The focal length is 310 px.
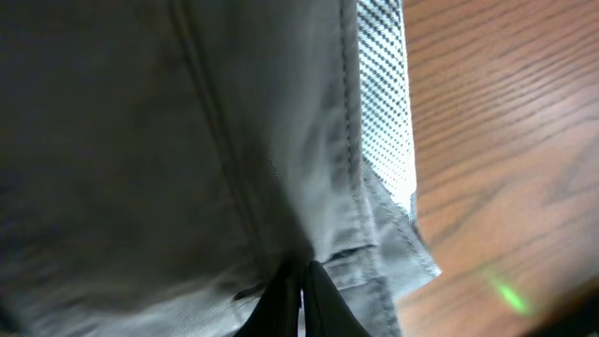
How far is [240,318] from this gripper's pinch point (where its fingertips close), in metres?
0.04

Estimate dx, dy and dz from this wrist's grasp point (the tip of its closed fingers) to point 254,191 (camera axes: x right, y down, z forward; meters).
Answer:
(-0.015, -0.026, 0.006)

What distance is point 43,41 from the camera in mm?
67

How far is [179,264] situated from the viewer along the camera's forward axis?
4.02 inches

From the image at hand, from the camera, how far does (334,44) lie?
0.09 metres

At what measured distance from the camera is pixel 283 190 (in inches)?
4.06

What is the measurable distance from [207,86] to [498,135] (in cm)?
13.5

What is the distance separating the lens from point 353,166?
11.0 cm

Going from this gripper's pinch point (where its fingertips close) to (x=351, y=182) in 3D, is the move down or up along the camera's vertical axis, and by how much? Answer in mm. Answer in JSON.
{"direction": "up", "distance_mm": 29}

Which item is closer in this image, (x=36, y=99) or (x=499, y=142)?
(x=36, y=99)

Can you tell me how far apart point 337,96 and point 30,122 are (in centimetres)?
8.2

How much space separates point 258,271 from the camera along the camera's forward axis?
114 millimetres

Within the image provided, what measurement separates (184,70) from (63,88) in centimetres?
2.8

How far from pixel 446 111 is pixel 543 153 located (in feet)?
0.26

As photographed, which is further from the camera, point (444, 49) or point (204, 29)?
point (444, 49)

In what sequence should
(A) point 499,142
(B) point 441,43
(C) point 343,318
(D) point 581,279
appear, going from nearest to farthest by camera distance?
(C) point 343,318
(B) point 441,43
(A) point 499,142
(D) point 581,279

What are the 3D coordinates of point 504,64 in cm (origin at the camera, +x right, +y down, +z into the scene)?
(8.6, -4.4, 12.7)

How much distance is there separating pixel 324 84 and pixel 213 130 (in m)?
0.04

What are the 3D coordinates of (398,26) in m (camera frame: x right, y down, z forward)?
(0.031, -0.046, 0.097)

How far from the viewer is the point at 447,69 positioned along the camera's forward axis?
119 millimetres

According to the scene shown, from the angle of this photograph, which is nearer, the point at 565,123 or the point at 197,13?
the point at 197,13

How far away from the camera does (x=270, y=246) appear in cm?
11.1

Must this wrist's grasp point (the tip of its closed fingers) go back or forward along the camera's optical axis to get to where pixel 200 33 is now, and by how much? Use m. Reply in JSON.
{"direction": "back", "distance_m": 0.019}

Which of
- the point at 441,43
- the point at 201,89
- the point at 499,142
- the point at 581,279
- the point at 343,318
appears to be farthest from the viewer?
the point at 581,279

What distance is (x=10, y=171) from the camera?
0.249 feet

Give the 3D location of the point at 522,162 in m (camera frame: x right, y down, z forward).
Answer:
(0.117, -0.004, 0.159)

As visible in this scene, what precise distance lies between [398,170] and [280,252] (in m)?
0.06
